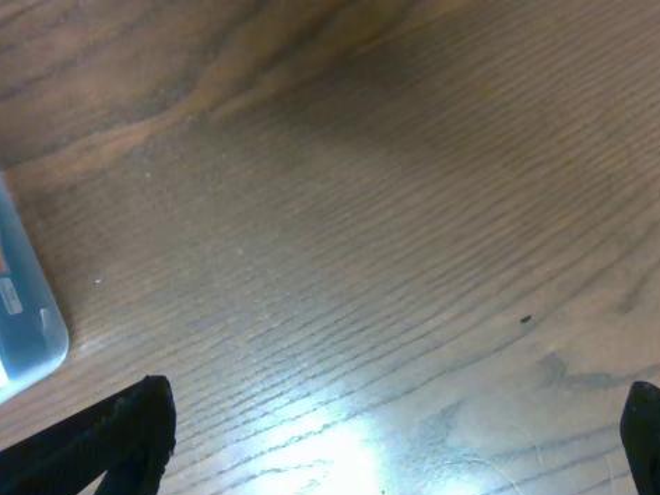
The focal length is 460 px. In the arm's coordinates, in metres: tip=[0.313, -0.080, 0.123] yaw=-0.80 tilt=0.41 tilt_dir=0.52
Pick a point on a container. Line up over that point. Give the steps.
Container: at (11, 336)
Going straight down, the gripper lands at: (369, 311)
Offset right in the image ≈ -0.150 m
Offset up in the image ≈ -0.005 m
Image right, in the arm's axes = (cos(yaw), sin(yaw)) = (cos(-0.80), sin(-0.80)) = (0.697, -0.717)
Image up, in the arm's axes = (-sin(yaw), cos(yaw)) = (0.717, 0.697)
Move = offset right * image right + offset up * image up = -0.150 * (0.697, -0.717) + (-0.005) * (0.717, 0.697) = (-0.108, 0.104) m
New position = tip + move = (0.313, -0.080) + (-0.108, 0.104) = (0.205, 0.024) m
Distance to move = sqrt((-0.108)^2 + 0.104^2) = 0.150 m
Already lined up (within 0.02 m)? 0.150 >= 0.02, so no
